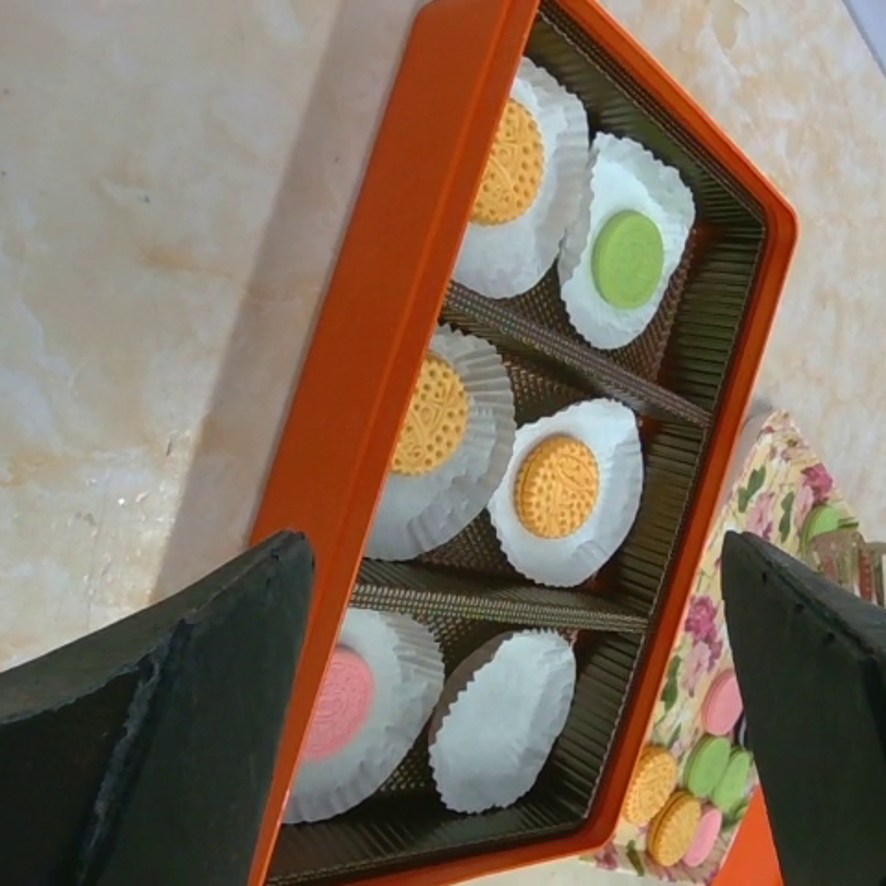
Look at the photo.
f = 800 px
- Benchmarked against the orange box at (360, 405), is the green cookie at (628, 248) farther or closer from the viewer's standpoint?
- farther
- Robot gripper question: is the orange cookie at (432, 432) more than 12 cm from the fingertips in a straight line?
- yes
- For the orange box at (360, 405) to end up at the green cookie at (628, 248), does it shift right or left?
- right
